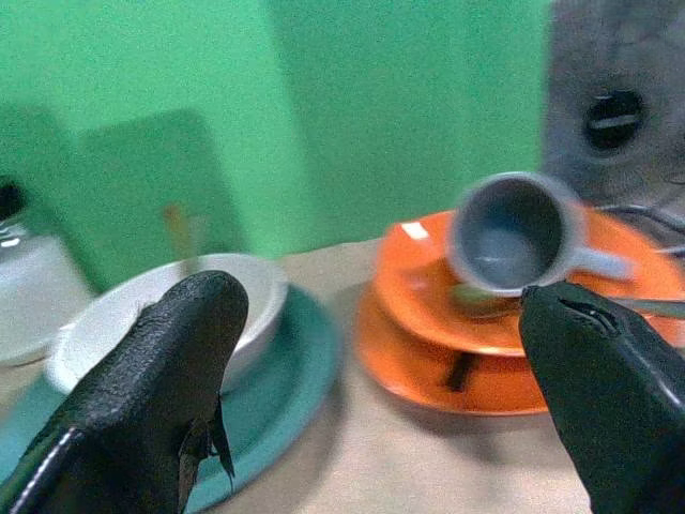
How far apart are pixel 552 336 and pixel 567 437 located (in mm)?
18

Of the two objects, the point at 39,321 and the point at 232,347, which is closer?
the point at 232,347

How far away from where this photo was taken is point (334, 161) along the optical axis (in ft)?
1.440

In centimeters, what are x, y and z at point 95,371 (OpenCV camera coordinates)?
(-3.7, 1.6, 6.3)

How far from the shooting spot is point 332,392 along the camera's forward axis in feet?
0.983

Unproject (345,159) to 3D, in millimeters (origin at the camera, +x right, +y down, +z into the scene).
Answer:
(-3, -102, 439)

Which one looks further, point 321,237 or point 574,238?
point 321,237

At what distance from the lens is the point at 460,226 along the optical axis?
318 mm

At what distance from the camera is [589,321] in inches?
3.02

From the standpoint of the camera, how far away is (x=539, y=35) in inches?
15.88

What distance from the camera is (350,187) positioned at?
1.486 ft

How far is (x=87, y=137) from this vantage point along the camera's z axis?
40.8 centimetres

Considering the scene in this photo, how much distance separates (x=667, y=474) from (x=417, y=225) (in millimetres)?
312

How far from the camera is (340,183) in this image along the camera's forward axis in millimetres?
450

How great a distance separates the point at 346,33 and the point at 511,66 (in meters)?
0.162

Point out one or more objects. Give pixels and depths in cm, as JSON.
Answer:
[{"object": "orange plates", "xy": [471, 322], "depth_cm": 31.2}, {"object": "teal plate", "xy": [290, 375], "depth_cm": 30.3}]

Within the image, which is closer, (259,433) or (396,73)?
(259,433)

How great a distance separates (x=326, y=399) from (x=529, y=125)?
0.341 meters
